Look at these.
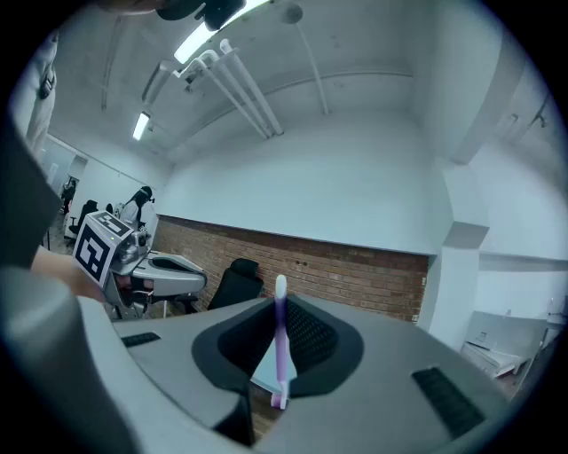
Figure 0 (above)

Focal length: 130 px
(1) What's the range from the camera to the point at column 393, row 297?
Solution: About 2.6 feet from the camera.
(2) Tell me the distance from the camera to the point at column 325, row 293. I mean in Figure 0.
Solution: Approximately 3.3 feet.
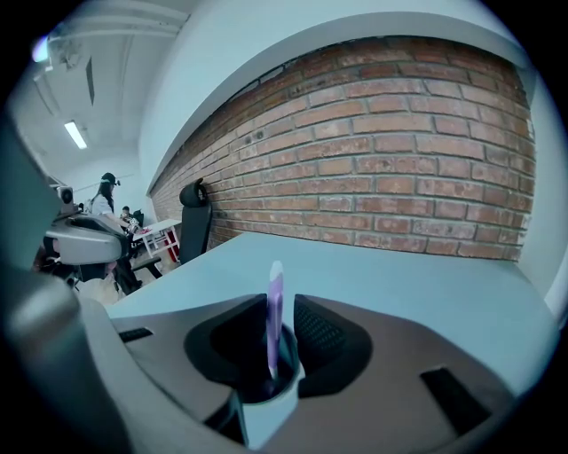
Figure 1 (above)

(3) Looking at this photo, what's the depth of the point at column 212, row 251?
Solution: Depth: 1.7 feet.
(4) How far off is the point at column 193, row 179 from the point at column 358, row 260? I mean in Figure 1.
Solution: roughly 3.8 feet
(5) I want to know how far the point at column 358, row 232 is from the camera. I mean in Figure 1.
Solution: 1.3 feet.
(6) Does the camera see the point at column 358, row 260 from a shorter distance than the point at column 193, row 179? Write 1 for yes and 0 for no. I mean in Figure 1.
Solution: 1
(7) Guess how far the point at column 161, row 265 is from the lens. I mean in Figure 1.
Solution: About 6.0 feet from the camera.
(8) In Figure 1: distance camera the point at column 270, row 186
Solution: It's about 1.7 feet away.
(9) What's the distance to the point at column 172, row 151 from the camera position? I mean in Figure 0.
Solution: It's roughly 9.5 feet from the lens.
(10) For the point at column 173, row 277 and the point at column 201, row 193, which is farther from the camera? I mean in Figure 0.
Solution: The point at column 201, row 193.
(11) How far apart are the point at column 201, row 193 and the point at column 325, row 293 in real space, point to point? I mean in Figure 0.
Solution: About 7.6 feet, straight-line.
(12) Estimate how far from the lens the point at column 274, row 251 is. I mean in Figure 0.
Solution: Maybe 4.4 feet.
